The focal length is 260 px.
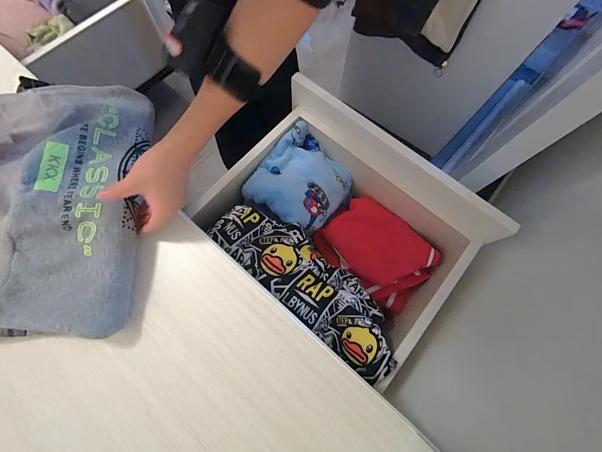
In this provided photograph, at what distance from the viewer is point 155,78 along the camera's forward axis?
0.823m

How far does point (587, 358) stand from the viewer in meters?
0.380

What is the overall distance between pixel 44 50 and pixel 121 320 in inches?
26.19

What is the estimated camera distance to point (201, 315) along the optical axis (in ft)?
1.169

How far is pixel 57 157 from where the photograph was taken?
1.105 feet

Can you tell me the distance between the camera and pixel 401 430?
31.8 centimetres

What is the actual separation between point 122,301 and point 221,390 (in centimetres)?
16.5

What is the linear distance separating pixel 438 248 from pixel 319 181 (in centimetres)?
27.2

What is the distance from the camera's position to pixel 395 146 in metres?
0.487

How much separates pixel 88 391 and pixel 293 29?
0.471 metres

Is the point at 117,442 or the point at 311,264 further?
the point at 311,264

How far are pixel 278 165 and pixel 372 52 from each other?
16.45 inches

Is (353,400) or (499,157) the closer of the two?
(353,400)

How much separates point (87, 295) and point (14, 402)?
16.5 centimetres

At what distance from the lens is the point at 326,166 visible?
1.861 feet

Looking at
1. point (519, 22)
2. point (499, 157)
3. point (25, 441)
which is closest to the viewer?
point (25, 441)

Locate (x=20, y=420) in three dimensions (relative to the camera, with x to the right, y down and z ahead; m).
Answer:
(-0.337, 0.233, 0.317)

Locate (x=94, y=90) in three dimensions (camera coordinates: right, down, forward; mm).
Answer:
(-341, -223, 436)

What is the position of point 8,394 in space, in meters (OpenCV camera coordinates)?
(-0.361, 0.208, 0.327)

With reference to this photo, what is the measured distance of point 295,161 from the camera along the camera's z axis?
0.560 m

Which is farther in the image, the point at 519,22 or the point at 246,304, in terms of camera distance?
the point at 519,22

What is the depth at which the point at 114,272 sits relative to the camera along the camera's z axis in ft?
1.061

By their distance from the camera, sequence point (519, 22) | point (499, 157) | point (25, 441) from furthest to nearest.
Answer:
point (519, 22) > point (499, 157) > point (25, 441)
